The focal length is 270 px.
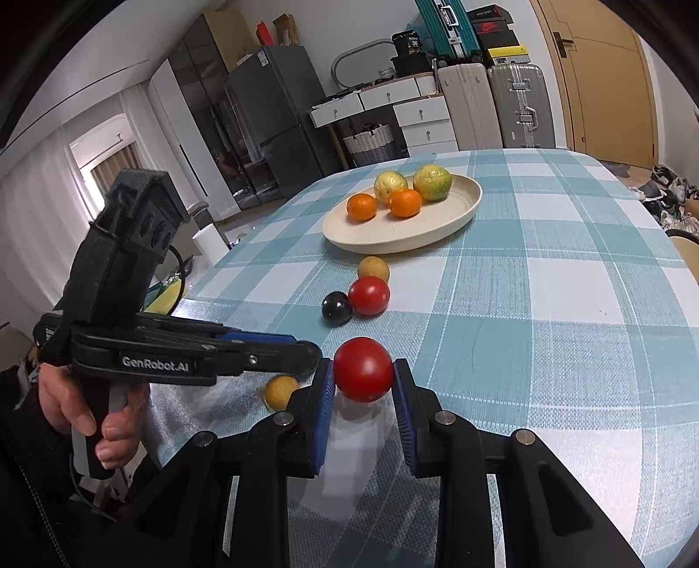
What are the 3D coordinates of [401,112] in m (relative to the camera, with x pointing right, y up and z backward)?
(0.247, 1.198, -1.375)

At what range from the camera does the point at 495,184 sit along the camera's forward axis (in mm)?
326

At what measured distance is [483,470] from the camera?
0.168 ft

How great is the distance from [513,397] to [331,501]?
0.376ft

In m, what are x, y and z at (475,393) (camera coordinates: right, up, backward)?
(0.064, -0.052, -0.137)

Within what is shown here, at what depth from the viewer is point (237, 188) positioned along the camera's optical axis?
8.227 ft

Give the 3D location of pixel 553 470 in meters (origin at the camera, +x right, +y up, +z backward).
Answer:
(0.050, -0.044, -0.046)

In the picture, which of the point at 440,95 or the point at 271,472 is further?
the point at 440,95

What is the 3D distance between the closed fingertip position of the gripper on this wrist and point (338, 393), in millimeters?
47

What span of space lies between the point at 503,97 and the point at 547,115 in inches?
11.01

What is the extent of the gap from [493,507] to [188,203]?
12.116ft

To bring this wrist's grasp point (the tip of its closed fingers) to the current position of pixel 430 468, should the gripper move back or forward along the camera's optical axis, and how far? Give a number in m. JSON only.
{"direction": "back", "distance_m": 0.067}

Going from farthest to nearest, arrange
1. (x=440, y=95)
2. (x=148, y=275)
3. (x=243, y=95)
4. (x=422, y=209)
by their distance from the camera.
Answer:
(x=243, y=95) → (x=440, y=95) → (x=422, y=209) → (x=148, y=275)

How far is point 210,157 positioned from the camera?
7.381 feet

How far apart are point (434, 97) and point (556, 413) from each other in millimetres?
1738

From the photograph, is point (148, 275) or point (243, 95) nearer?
point (148, 275)

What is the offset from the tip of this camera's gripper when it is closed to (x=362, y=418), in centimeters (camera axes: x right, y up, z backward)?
(-0.1, -3.2, -2.0)

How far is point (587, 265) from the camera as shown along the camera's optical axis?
0.167 metres

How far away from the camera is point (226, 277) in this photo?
385 mm

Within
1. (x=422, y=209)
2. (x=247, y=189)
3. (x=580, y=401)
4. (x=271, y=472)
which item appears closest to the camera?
(x=271, y=472)

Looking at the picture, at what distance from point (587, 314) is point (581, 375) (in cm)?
5.1

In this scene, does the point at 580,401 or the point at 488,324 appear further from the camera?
the point at 488,324

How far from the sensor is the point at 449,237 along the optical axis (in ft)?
0.848

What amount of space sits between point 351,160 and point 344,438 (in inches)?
83.80

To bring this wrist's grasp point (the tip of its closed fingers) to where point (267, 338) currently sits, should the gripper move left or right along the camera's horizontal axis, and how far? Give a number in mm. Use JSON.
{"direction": "left", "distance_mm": 64}

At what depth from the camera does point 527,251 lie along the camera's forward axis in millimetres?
207

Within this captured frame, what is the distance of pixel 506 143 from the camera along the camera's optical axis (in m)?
1.246
